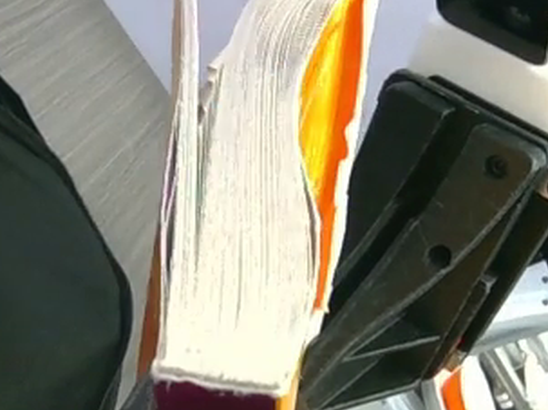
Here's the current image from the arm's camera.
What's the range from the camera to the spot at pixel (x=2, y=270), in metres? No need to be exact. 0.39 metres.
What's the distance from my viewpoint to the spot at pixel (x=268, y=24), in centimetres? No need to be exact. 10 centimetres.
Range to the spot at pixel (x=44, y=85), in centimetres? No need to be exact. 60 centimetres.
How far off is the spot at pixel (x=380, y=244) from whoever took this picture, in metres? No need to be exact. 0.24 metres.
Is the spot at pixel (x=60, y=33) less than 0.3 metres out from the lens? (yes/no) No.
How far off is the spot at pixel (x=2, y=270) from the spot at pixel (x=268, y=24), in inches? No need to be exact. 13 inches.
